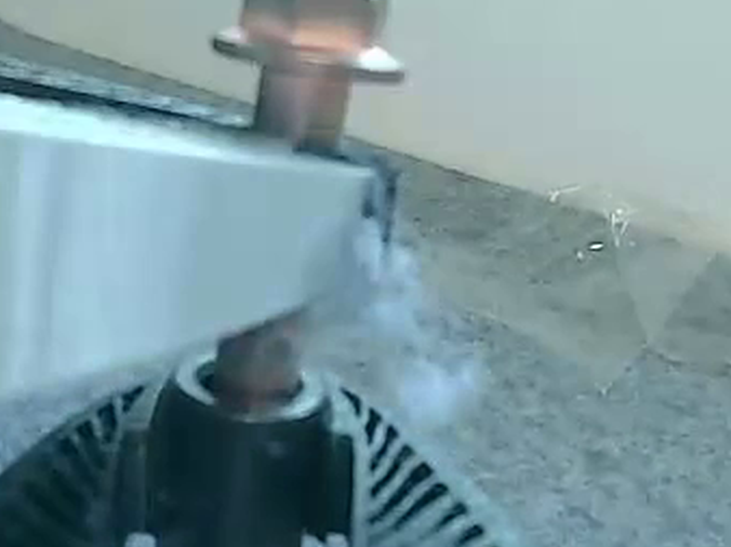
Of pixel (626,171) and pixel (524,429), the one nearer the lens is pixel (524,429).
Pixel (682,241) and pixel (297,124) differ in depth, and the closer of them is pixel (297,124).
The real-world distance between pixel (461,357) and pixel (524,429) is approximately 4.4 cm.
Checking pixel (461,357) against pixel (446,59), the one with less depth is pixel (461,357).
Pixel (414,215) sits 48.8 cm from the camera.
